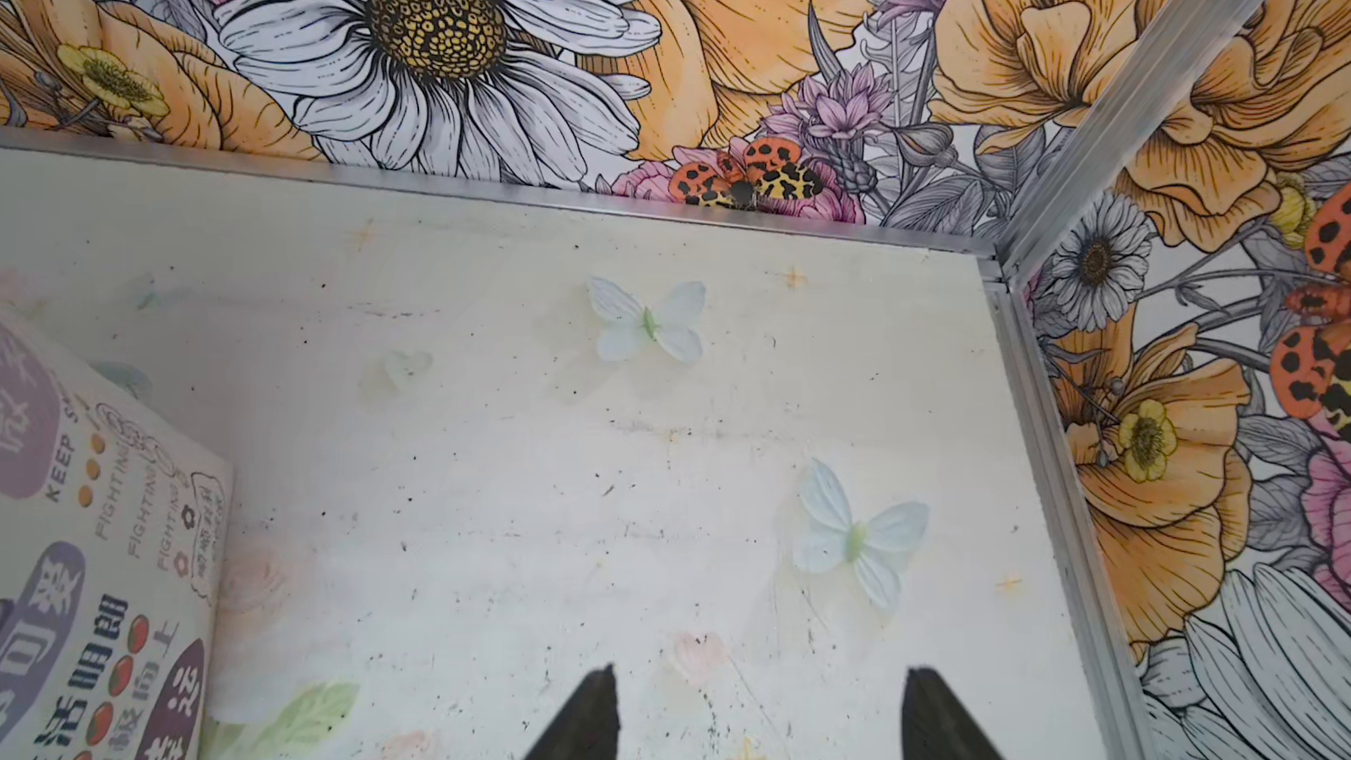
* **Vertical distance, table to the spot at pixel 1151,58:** 195 mm
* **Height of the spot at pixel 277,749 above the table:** 0 mm
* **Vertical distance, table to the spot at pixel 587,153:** 28 mm
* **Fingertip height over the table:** 305 mm
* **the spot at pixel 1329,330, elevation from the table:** 188 mm
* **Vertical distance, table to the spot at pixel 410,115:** 45 mm
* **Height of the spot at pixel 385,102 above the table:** 55 mm
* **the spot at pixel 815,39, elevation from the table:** 161 mm
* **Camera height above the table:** 411 mm
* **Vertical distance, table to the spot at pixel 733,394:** 0 mm
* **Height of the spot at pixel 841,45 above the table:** 159 mm
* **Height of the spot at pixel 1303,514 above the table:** 127 mm
